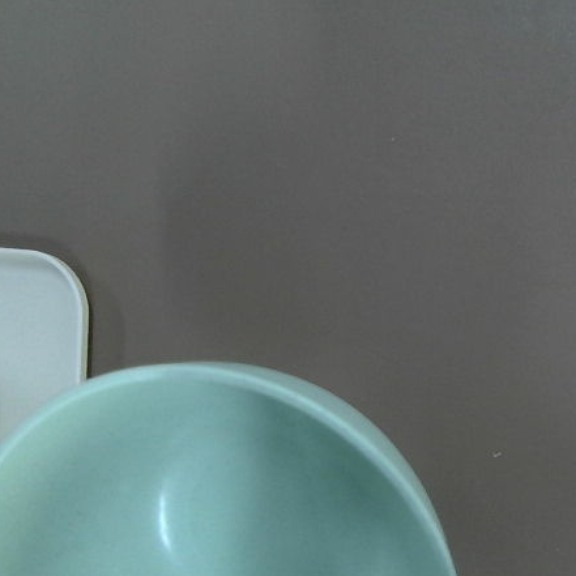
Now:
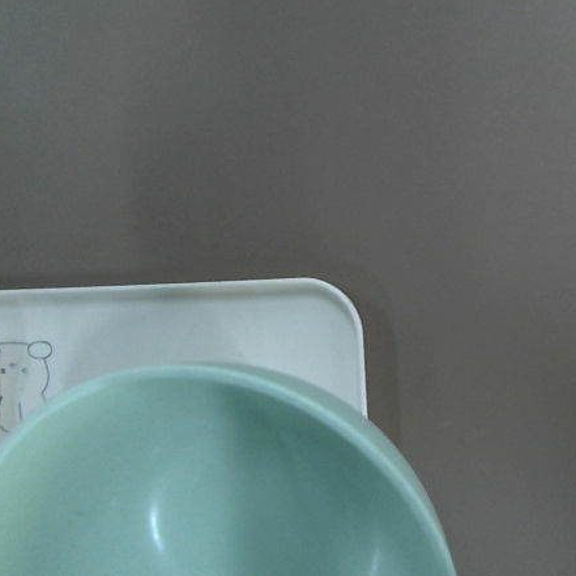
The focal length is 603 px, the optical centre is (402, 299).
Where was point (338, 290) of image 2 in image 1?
[66, 266]
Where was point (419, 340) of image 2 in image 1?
[146, 327]
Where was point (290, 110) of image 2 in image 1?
[44, 73]
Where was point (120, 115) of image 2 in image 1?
out of view
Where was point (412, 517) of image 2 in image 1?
moved
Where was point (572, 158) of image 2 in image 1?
[309, 158]
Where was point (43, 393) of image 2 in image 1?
out of view
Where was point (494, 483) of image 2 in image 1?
hidden
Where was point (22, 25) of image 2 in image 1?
out of view
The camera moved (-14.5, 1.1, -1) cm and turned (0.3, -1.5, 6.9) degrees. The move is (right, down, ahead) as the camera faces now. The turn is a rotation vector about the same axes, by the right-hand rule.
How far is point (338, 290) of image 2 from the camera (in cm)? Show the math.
In image 1: (66, 266)
Lens distortion: small
Without the rotation = (66, 266) rotated by (-0.3, 1.5, -6.9) degrees = (85, 309)
Parallax in x = 85 - 338 = -253 px
Pixels from centre = 85 - 402 = -317 px
Depth = (focal length * move right - pixels from centre * move ahead) / parallax = (603 * (-14.5) - (-317) * (-1)) / (-253) = (-8743.5 - 317) / (-253) = -9060.5 / (-253) = 35.8 cm
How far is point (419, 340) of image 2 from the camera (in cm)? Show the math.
In image 1: (146, 327)
Lens distortion: small
Without the rotation = (146, 327) rotated by (-0.3, 1.5, -6.9) degrees = (170, 359)
Parallax in x = 170 - 419 = -249 px
Pixels from centre = 170 - 402 = -232 px
Depth = (focal length * move right - pixels from centre * move ahead) / parallax = (603 * (-14.5) - (-232) * (-1)) / (-249) = (-8743.5 - 232) / (-249) = -8975.5 / (-249) = 36.0 cm
